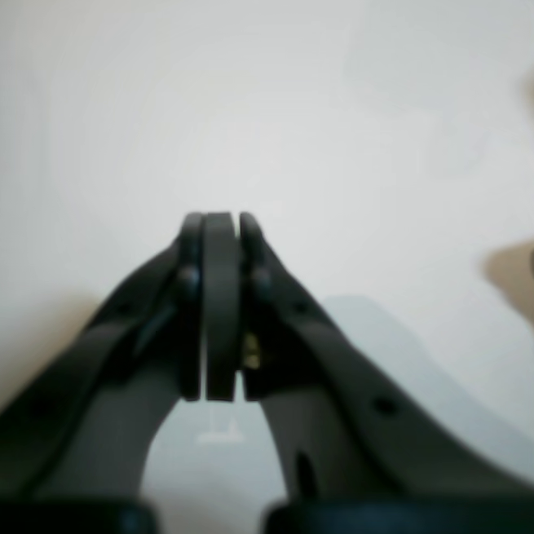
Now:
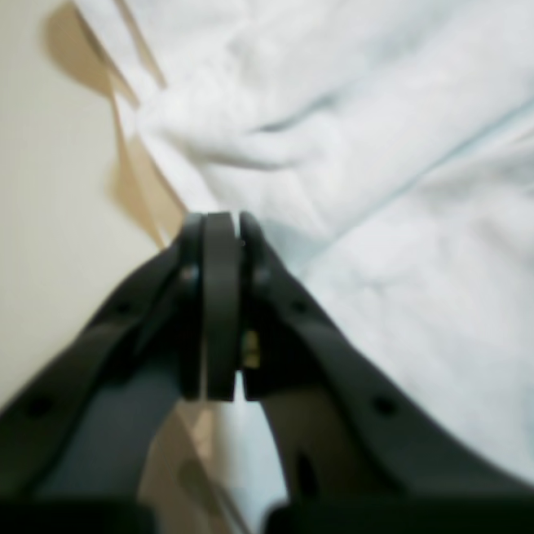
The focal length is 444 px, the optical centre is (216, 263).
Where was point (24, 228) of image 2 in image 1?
[392, 127]
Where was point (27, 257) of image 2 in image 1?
[387, 153]
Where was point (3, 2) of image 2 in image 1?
out of view
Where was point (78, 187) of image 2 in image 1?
[466, 100]
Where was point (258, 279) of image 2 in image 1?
on the gripper
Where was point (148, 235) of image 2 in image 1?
[533, 159]
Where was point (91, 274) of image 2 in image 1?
[456, 183]
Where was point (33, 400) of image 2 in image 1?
on the gripper
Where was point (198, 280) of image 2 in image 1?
on the gripper
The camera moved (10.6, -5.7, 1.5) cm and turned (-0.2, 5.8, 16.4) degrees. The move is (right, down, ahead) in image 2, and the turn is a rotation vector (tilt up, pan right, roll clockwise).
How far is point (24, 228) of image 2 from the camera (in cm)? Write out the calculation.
Same point in image 1: (392, 127)
Lens distortion: small
With the camera's turn undone = (392, 127) rotated by (0.2, -5.8, -16.4) degrees = (299, 93)
Disparity in x = 299 - 24 = 275 px
Pixels from centre = 299 - 216 = 83 px
Depth = (focal length * move right - pixels from centre * move ahead) / disparity = (444 * 10.6 - 83 * 1.5) / 275 = (4706.4 - 124.5) / 275 = 4581.9 / 275 = 16.7 cm
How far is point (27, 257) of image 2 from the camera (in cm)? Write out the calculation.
Same point in image 1: (387, 153)
Lens distortion: small
With the camera's turn undone = (387, 153) rotated by (0.2, -5.8, -16.4) degrees = (301, 118)
Disparity in x = 301 - 27 = 274 px
Pixels from centre = 301 - 216 = 85 px
Depth = (focal length * move right - pixels from centre * move ahead) / disparity = (444 * 10.6 - 85 * 1.5) / 274 = (4706.4 - 127.5) / 274 = 4578.9 / 274 = 16.7 cm
